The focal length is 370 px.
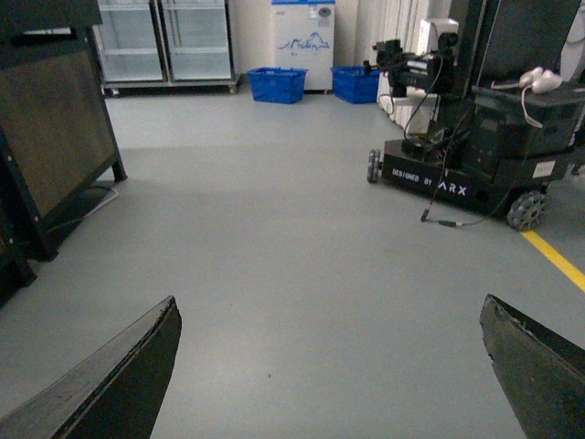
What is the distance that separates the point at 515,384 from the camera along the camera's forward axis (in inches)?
3.37

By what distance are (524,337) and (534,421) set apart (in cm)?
1.9

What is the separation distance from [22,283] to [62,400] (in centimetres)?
126.7

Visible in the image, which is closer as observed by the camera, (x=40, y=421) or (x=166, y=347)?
(x=40, y=421)

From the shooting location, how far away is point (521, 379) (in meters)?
0.08

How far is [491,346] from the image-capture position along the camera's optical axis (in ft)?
0.31

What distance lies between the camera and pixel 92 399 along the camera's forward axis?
6.5 cm

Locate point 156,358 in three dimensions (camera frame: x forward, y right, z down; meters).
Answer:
(0.084, -0.032, 0.031)

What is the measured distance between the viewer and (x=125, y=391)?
7.3 cm

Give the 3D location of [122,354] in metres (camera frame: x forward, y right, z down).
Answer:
(0.076, -0.036, 0.027)

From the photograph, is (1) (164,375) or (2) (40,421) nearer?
(2) (40,421)

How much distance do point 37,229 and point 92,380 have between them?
130.3cm

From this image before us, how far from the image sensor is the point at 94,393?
6.6 centimetres

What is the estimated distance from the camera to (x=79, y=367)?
70 mm

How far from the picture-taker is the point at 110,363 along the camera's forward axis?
0.07 m

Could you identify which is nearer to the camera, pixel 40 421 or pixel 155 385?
pixel 40 421
